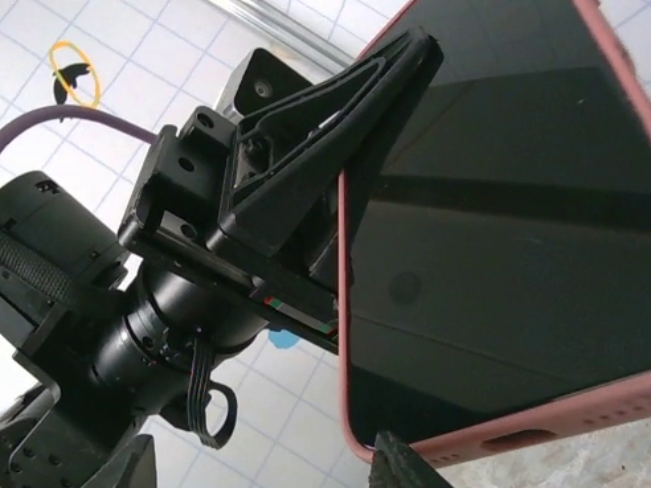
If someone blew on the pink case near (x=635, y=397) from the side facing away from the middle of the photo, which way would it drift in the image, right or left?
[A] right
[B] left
[B]
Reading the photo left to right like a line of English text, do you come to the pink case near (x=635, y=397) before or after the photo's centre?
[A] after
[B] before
[A]
